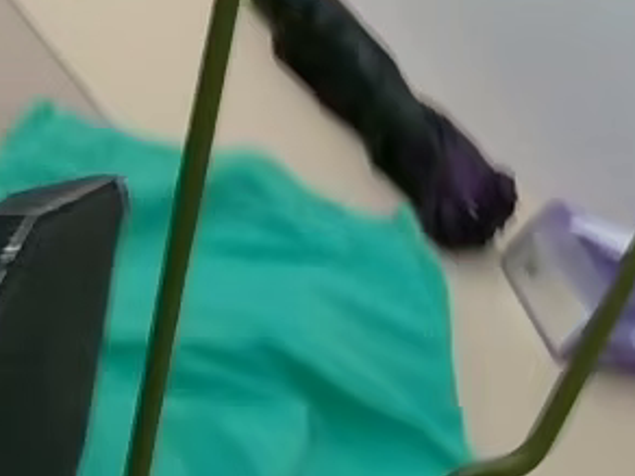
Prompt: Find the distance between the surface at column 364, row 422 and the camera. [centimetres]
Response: 39.2 cm.

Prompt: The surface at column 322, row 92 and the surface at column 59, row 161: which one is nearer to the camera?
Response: The surface at column 59, row 161.

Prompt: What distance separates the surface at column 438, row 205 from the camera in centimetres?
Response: 56.6 cm.

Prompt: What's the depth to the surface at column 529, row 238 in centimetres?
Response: 58.9 cm.

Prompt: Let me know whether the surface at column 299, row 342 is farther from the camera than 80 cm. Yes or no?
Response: No.

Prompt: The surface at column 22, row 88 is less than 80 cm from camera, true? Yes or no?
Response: Yes.

